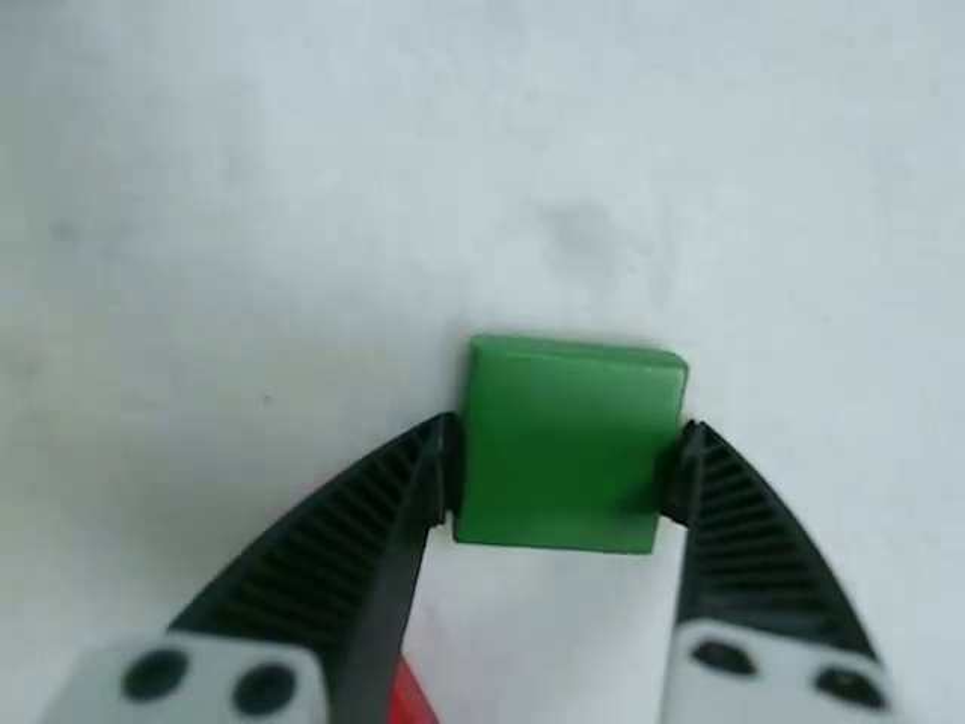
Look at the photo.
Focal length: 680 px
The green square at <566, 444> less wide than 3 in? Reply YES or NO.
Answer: YES.
